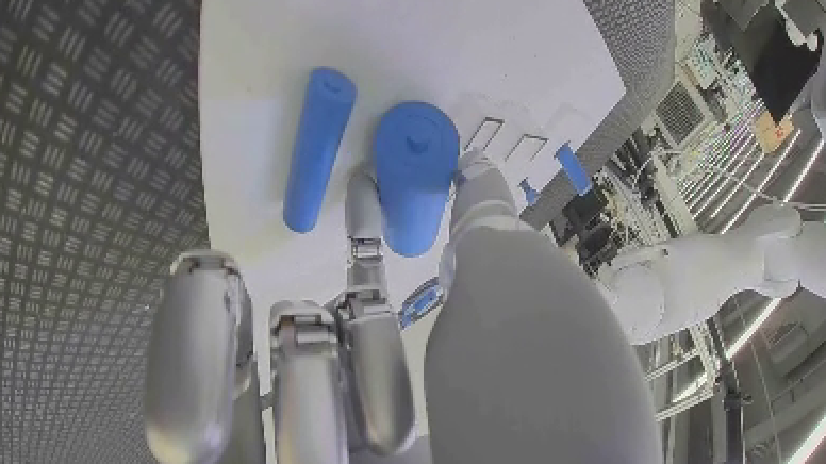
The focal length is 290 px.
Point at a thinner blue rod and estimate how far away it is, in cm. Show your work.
Location: (318, 147)
Edge pixels: (298, 232), (336, 71)
Apparent span = sqrt((336 - 298)^2 + (232 - 71)^2) = 165 px
Real span ≈ 4.9 cm
Distance from the camera = focal length * real span / apparent span = 290 * 4.9 / 165 = 8.6 cm
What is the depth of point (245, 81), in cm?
6.3
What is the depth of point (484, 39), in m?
0.104
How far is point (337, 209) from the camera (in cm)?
13.4
